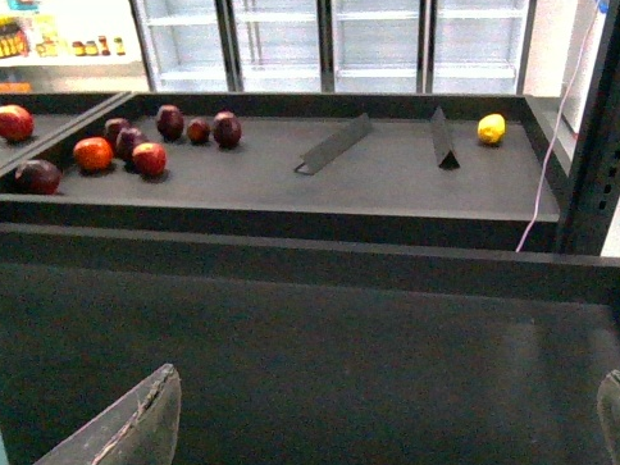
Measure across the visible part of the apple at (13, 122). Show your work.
Actual size ≈ 9.9 cm
Edges: (13, 105), (13, 141)
Apparent size = 141 - 105 = 36 px
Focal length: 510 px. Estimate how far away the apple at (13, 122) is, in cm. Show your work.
Depth = focal length * actual size / apparent size = 510 * 9.9 / 36 = 140.2 cm
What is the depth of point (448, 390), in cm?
64.0
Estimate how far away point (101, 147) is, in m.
1.221
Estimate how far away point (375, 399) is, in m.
0.629
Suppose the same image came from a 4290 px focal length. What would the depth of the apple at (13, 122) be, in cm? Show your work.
Depth = focal length * actual size / apparent size = 4290 * 9.9 / 36 = 1179.8 cm
